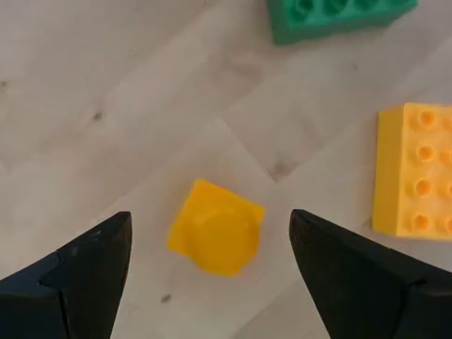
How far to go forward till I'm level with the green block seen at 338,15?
approx. 0.060 metres
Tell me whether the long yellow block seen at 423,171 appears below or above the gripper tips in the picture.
above
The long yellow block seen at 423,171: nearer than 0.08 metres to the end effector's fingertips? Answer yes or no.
no
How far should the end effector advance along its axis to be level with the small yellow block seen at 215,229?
approx. 0.011 metres
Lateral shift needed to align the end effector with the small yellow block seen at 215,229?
0.003 metres to the right
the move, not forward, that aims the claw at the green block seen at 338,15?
0.062 metres to the right, then 0.076 metres up
